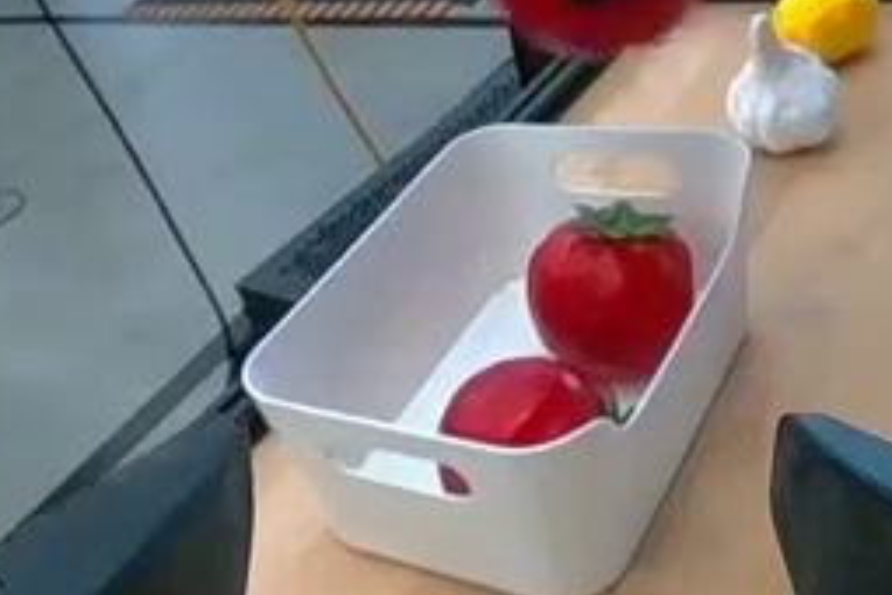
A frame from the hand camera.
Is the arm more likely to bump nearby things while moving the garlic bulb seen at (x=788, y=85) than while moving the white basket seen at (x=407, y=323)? no
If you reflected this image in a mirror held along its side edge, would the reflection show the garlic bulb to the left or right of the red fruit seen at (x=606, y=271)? left
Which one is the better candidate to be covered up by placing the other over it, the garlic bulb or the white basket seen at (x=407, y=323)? the garlic bulb
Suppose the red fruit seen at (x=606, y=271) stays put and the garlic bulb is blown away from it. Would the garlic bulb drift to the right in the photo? yes
